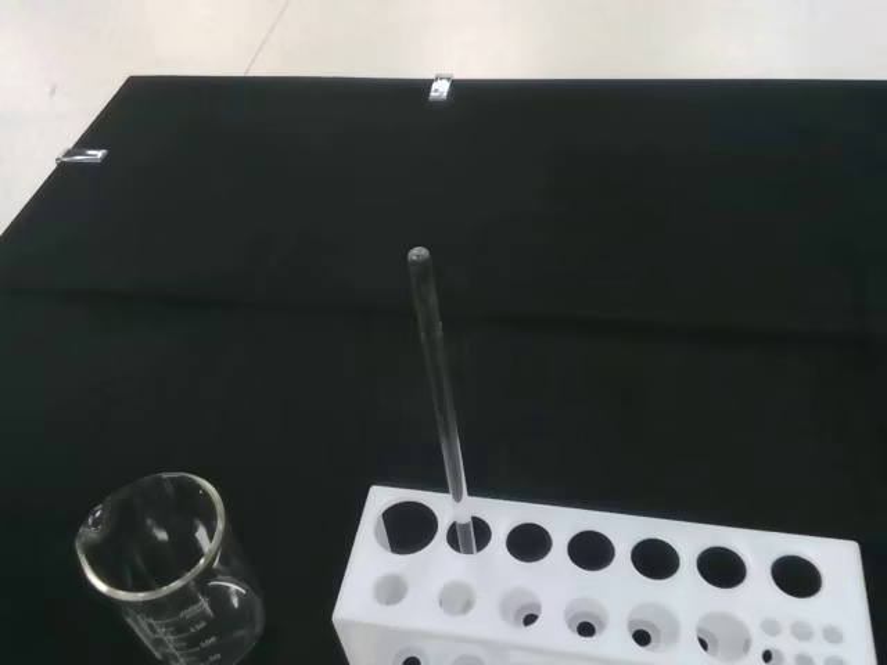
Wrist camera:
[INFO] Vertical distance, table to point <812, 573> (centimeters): 8.6
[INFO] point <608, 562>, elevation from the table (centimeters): 8.1
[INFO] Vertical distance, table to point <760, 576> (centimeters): 8.9
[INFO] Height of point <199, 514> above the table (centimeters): 7.4
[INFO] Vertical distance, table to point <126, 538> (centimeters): 7.3
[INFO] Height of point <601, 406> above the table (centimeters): 0.0
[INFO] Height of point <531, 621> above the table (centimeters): 7.9
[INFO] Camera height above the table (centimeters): 43.9
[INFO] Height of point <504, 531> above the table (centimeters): 8.7
